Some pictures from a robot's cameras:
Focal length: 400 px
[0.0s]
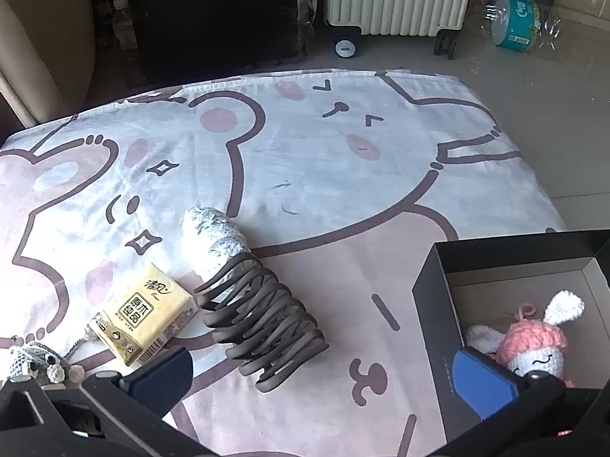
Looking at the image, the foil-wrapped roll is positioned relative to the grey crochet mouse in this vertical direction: up.
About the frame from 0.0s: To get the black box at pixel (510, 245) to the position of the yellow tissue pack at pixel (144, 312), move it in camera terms 29 cm left, 5 cm down and 1 cm back.
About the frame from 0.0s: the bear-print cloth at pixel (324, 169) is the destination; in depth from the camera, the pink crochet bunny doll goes farther
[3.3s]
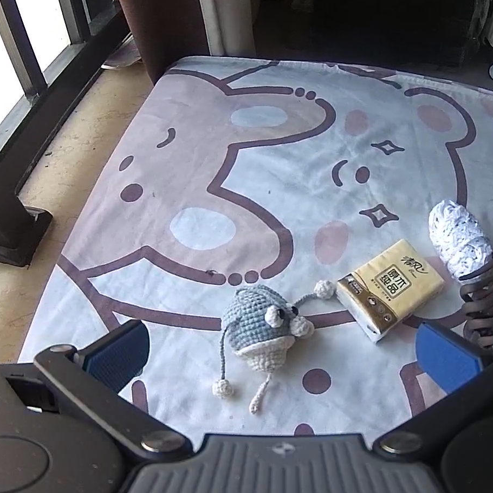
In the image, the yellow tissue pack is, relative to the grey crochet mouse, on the right.
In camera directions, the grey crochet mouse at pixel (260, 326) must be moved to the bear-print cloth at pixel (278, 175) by 1 cm right, 12 cm up and 14 cm forward.
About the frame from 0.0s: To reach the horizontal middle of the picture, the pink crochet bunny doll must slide left.
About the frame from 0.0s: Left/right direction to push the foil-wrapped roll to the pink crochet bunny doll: right.
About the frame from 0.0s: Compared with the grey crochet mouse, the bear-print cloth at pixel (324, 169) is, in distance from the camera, farther.
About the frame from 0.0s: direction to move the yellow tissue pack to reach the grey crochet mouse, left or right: left
